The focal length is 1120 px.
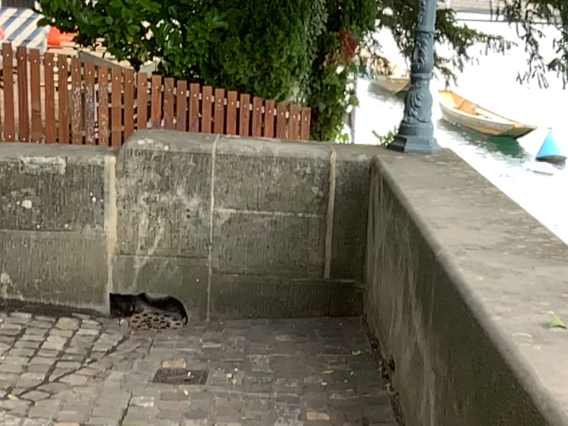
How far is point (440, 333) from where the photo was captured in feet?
10.4

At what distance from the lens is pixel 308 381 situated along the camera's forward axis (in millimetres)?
4379

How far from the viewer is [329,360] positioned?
4693mm

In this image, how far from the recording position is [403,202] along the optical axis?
13.6 ft

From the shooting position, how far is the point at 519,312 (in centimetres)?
260

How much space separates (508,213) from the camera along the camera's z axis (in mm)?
3899
